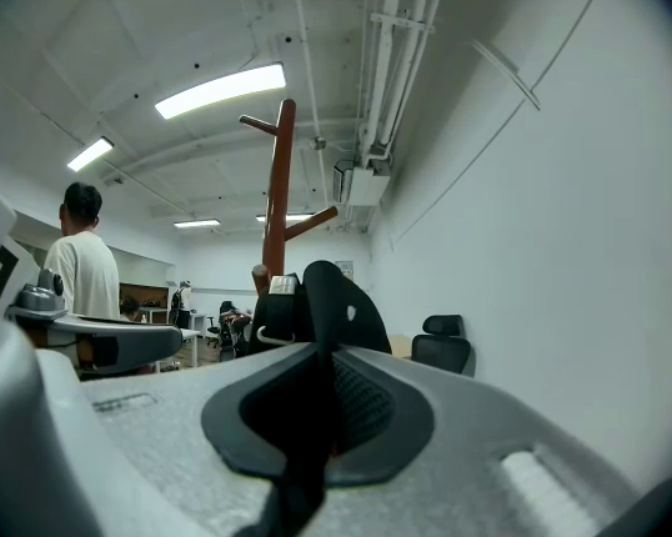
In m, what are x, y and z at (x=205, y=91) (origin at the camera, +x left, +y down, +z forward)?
(1.043, -1.400, 0.926)

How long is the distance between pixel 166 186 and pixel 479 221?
5183 millimetres

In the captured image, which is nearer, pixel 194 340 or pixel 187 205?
pixel 194 340

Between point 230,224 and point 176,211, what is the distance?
4.891 ft

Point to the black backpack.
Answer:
(342,302)

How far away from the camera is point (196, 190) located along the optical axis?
126.78 inches

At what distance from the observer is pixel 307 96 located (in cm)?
175.8

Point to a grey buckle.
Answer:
(285, 284)

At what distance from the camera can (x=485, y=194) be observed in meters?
1.036

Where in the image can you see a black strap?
(297, 478)

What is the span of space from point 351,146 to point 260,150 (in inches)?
54.37

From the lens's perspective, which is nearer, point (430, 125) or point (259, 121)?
point (259, 121)

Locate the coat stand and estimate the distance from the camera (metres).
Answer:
(279, 191), 0.261 metres

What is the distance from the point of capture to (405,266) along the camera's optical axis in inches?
101.11

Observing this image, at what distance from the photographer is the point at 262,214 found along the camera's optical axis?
13.943 feet

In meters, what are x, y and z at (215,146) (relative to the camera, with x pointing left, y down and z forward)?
(1.864, -1.858, 2.231)

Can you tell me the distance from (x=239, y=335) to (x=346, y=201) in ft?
10.142

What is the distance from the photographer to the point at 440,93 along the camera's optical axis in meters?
1.197

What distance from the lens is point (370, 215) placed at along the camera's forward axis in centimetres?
431.9

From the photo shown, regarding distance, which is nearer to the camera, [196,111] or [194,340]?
[196,111]

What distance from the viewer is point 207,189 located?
3236 mm
